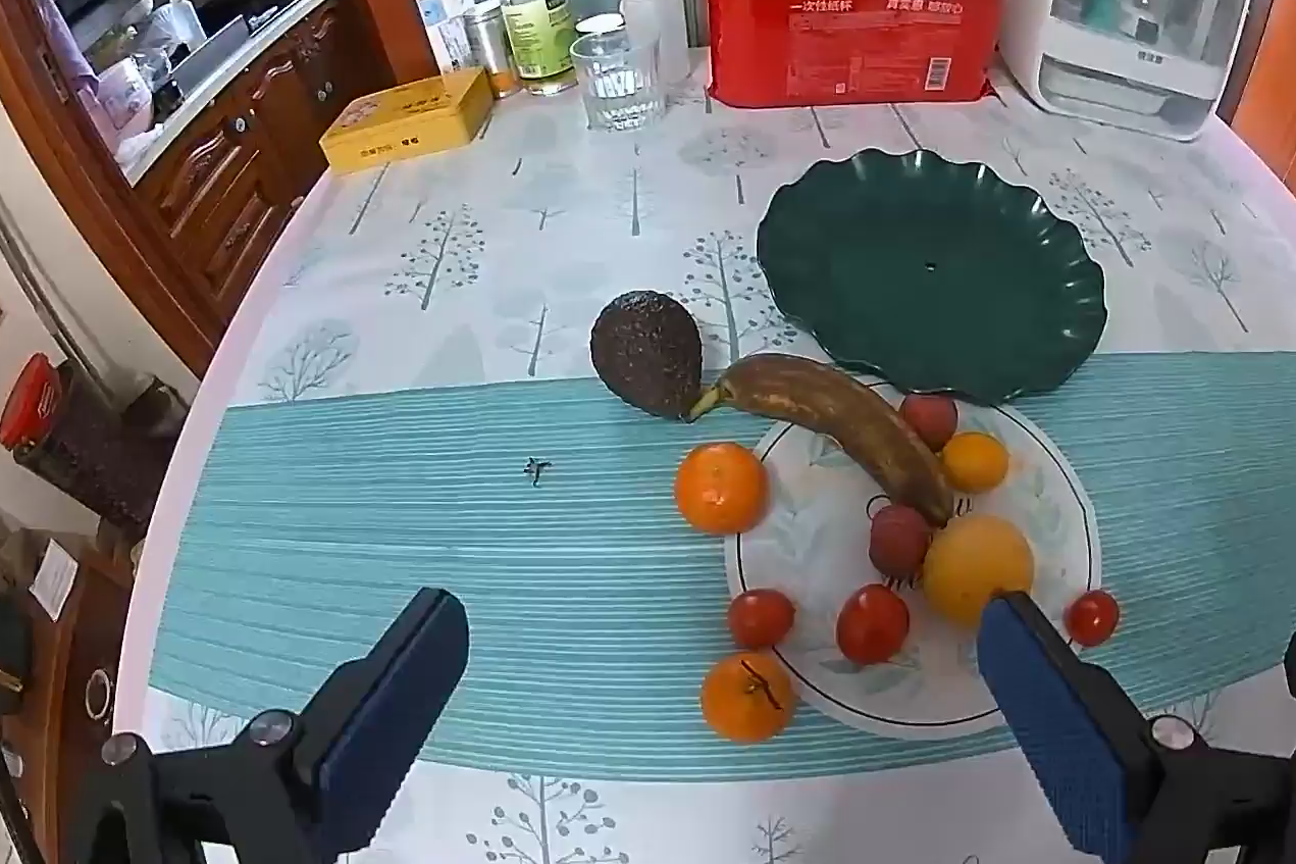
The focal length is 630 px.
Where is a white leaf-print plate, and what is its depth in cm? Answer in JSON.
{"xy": [807, 547], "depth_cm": 31.1}
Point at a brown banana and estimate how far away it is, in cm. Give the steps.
Pixel: (812, 395)
Endpoints: (721, 376), (943, 471)
Apparent size = √((943 - 721)² + (471 - 376)²) = 241 px
Physical size ≈ 13.0 cm
Distance from the camera = focal length · physical size / apparent size = 630 · 13.0 / 241 = 34.0 cm
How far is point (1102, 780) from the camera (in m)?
0.062
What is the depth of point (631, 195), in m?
0.484
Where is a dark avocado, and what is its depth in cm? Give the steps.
Pixel: (648, 340)
Endpoints: (646, 291), (646, 410)
Apparent size = 410 - 291 = 119 px
Physical size ≈ 6.5 cm
Distance from the camera = focal length · physical size / apparent size = 630 · 6.5 / 119 = 34.4 cm
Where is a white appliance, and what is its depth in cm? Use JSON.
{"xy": [1124, 12], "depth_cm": 43.4}
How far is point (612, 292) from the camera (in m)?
0.422
